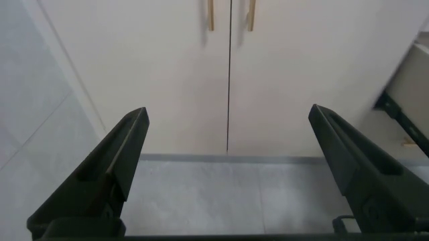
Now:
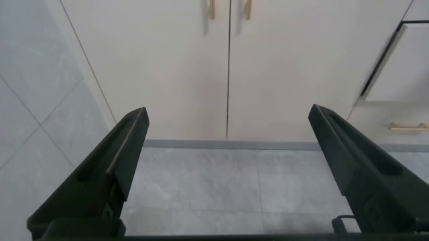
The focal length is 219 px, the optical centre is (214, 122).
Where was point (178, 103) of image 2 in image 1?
[175, 117]
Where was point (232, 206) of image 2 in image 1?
[233, 226]
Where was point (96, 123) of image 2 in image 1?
[88, 138]
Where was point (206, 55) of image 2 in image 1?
[204, 68]
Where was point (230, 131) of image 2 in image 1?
[231, 144]
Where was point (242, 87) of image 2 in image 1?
[243, 101]
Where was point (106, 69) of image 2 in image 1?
[97, 83]
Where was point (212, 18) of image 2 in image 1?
[211, 29]
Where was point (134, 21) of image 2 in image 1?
[125, 32]
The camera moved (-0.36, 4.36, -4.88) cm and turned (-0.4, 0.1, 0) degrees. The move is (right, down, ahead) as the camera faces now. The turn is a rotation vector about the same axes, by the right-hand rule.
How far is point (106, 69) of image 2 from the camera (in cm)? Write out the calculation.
Same point in image 1: (97, 83)
Lens distortion: small
Without the rotation = (97, 83) rotated by (0.4, -0.1, 0) degrees = (96, 81)
Shift in y = 81 − 69 = 12 px
Pixels from centre = 81 − 122 = -41 px
Depth = (focal length × move down − pixels from centre × move ahead) / shift = (219 × 4.36 − (-41) × (-4.88)) / 12 = (954.84 − 200.08) / 12 = 754.76 / 12 = 62.9 cm
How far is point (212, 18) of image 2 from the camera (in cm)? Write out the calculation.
Same point in image 1: (211, 29)
Lens distortion: small
Without the rotation = (211, 29) rotated by (0.4, -0.1, 0) degrees = (211, 27)
Shift in y = 27 − 18 = 9 px, too small to triangulate
Depth ≈ 49.6 cm
